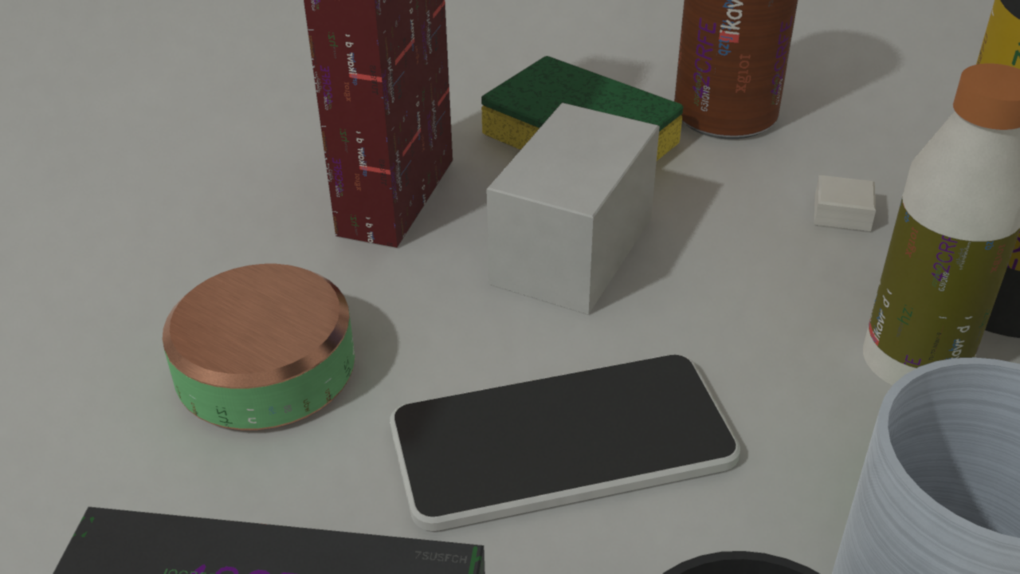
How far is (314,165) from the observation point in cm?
67.0

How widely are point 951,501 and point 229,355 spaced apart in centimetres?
30.2

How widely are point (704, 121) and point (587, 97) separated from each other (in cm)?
7.4

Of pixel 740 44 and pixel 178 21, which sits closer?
pixel 740 44

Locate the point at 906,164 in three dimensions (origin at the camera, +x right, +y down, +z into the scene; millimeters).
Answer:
(237, -73, 665)

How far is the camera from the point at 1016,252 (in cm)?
51.8

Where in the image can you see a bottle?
(951, 231)

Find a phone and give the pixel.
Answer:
[559, 441]

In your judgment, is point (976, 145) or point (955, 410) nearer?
point (955, 410)

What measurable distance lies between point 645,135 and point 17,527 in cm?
34.8

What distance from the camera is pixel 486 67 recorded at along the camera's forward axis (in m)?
0.762

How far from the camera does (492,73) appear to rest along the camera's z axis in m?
0.755

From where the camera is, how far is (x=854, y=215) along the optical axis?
23.95 inches

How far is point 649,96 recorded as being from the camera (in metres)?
0.675

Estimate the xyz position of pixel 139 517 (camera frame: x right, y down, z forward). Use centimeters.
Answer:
(-12.5, 7.8, 37.4)

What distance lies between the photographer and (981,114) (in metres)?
0.436

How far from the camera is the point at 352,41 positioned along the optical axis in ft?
1.742

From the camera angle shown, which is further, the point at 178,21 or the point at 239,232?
the point at 178,21

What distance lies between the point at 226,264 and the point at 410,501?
0.663ft
